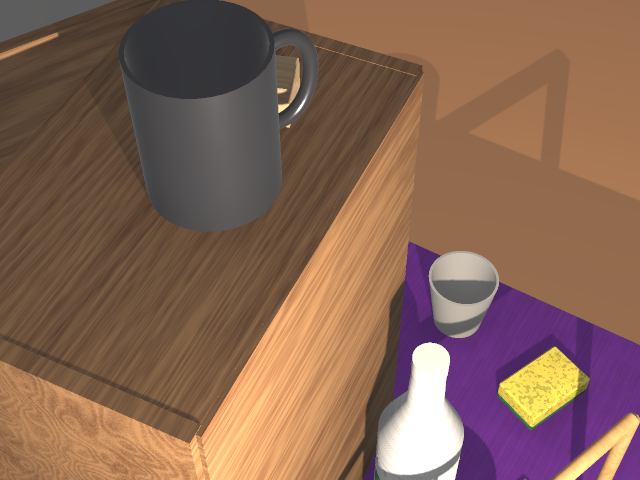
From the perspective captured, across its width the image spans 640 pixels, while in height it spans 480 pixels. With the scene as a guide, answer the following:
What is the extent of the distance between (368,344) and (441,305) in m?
0.289

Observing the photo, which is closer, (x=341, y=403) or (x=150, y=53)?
(x=150, y=53)

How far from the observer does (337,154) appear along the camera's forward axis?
64.9cm

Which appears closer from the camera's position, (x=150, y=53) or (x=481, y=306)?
(x=150, y=53)

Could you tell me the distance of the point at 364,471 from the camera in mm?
1028

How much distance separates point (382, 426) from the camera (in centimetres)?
86.0

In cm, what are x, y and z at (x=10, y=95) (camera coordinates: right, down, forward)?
(-23.6, -11.0, 74.7)

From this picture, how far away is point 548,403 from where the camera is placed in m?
1.065

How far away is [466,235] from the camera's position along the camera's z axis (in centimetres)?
204.1

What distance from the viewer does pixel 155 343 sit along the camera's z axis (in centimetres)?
55.4

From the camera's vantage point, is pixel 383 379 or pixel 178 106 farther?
pixel 383 379

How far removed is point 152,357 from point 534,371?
0.642 meters

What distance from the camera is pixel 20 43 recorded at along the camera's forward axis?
72.5 centimetres

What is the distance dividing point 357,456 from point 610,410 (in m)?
0.314

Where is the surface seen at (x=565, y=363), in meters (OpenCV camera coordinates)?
(0.275, 0.138, 1.098)

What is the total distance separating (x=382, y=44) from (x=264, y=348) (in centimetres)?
196.4

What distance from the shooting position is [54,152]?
652 millimetres
